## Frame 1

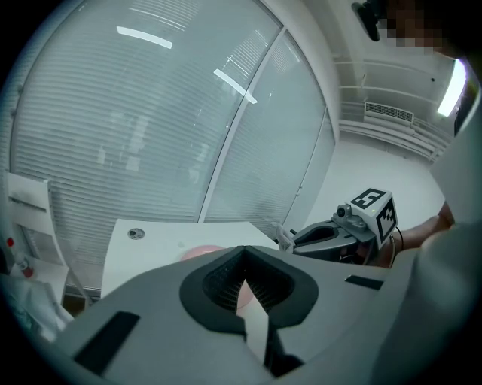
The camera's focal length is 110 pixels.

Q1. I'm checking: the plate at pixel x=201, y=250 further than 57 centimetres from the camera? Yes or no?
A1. No.

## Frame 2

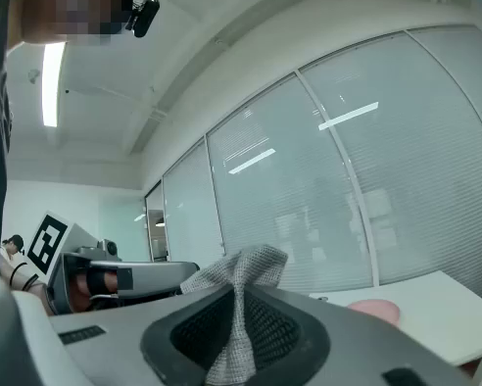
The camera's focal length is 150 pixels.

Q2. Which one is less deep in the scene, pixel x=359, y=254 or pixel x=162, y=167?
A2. Pixel x=359, y=254.

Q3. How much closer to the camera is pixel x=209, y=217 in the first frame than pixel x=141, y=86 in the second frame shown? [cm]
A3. 103.6 centimetres.

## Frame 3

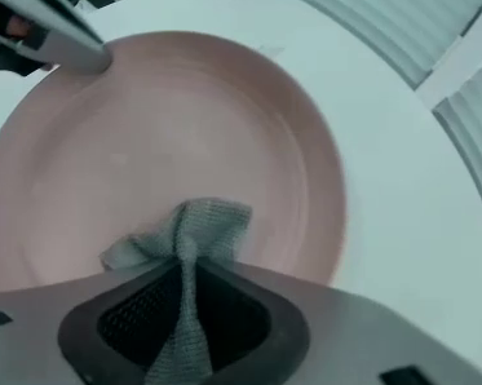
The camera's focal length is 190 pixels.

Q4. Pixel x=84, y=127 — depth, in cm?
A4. 12.3 centimetres.

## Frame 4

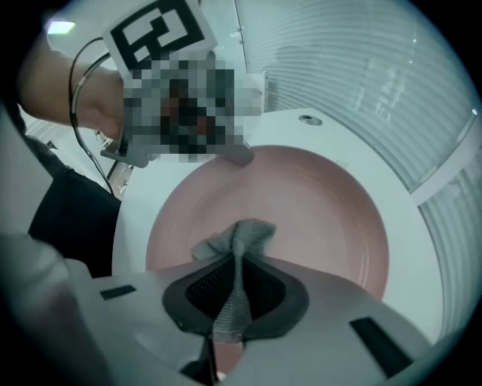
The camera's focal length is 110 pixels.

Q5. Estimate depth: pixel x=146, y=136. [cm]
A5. 8.2 centimetres.

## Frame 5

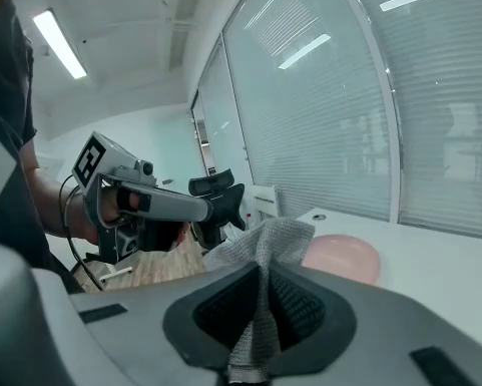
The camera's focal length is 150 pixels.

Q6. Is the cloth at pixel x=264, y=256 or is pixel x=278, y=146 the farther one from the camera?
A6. Pixel x=278, y=146.

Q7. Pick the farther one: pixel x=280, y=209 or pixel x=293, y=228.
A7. Pixel x=280, y=209.

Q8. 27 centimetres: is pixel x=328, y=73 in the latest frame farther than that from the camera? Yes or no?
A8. Yes.

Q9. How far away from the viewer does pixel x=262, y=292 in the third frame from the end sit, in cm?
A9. 7.9 centimetres.

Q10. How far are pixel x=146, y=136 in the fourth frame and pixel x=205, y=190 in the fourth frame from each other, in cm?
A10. 9.1 centimetres.

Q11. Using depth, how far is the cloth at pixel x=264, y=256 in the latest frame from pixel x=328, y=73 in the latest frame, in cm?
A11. 72.2 centimetres.

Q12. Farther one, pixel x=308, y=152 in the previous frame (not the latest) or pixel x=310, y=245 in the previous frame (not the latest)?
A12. Pixel x=308, y=152 in the previous frame (not the latest).

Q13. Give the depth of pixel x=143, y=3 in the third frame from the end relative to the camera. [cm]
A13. 18.3 centimetres.

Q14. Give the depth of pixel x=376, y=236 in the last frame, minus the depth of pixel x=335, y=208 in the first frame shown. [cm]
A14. -137.5 centimetres.

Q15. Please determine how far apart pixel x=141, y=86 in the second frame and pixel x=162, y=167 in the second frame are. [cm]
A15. 123.3 centimetres.

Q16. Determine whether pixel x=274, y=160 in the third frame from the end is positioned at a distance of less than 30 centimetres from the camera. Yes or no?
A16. Yes.

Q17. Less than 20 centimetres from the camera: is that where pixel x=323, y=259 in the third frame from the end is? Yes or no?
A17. Yes.

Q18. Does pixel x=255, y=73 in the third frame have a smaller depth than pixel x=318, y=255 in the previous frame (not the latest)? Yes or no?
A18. No.

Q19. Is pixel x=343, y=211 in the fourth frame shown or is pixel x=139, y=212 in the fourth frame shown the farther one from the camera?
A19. Pixel x=139, y=212 in the fourth frame shown.

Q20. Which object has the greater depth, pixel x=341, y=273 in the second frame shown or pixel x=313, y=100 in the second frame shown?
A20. Pixel x=313, y=100 in the second frame shown.

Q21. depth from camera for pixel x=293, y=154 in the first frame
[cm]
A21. 93.1 centimetres.

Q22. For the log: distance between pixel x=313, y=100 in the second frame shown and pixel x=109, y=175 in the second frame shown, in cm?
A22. 303.9 centimetres.

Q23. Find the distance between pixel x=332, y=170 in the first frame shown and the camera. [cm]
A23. 183.9 centimetres.

